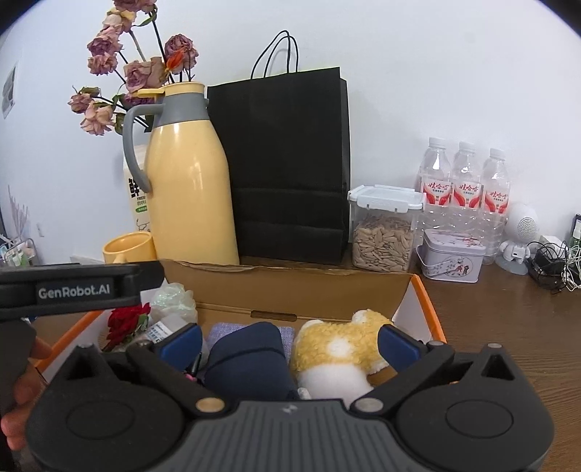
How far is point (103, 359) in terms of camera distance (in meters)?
0.067

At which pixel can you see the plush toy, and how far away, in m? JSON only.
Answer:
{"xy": [338, 349], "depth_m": 0.204}

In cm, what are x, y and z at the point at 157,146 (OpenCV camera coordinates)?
(-18.6, -16.1, 32.0)

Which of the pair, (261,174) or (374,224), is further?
(261,174)

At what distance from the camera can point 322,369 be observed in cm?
19.1

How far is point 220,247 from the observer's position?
1.323 ft

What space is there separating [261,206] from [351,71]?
31.5 cm

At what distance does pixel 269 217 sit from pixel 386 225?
0.201m

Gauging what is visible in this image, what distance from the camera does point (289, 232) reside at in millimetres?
466

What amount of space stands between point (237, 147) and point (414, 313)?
388 millimetres

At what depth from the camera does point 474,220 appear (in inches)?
16.09

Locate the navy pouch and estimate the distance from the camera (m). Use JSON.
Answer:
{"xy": [247, 358], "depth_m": 0.191}

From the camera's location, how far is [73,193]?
792 mm

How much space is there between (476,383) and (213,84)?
648 millimetres

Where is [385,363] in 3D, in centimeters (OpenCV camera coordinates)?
(8.1, 8.7, 21.1)

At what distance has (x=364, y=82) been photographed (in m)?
0.412

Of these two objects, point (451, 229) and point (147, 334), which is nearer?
point (147, 334)

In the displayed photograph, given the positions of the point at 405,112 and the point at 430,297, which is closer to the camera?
the point at 430,297

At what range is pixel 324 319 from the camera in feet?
1.055
